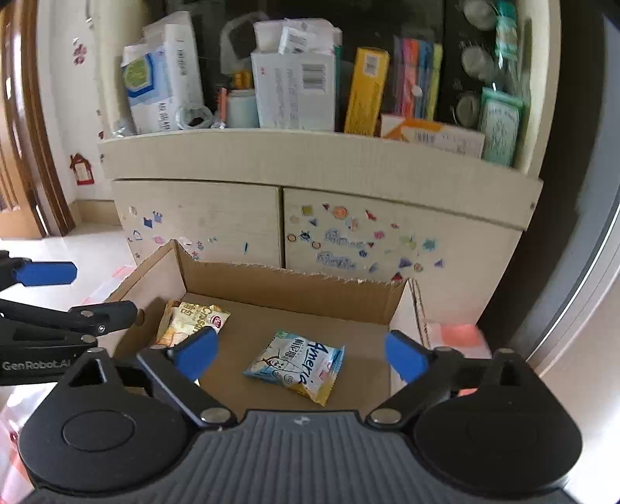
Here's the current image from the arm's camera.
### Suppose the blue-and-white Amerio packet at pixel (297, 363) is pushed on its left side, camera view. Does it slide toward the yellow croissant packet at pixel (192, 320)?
no

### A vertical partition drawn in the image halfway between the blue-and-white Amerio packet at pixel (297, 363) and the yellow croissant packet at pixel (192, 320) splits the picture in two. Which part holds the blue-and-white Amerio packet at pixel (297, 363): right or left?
right

